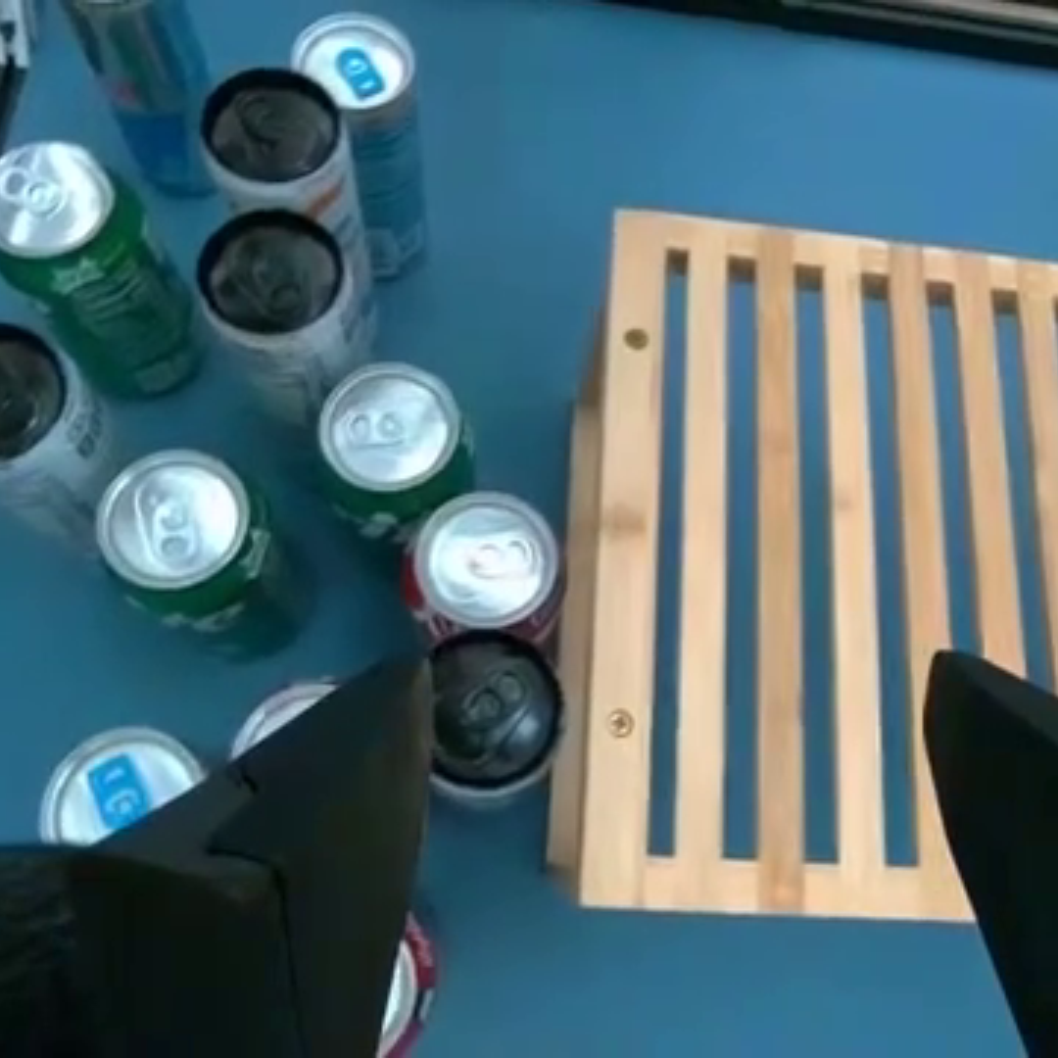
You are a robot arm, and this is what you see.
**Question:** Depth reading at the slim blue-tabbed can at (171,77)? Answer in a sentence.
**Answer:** Measured from the camera, the slim blue-tabbed can at (171,77) is 449 mm away.

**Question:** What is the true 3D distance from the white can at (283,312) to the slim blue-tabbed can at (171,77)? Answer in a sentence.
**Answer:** In the real scene, the white can at (283,312) and the slim blue-tabbed can at (171,77) are separated by 188 mm, point to point.

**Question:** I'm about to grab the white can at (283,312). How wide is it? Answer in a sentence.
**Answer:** The width across the white can at (283,312) works out to 54 mm.

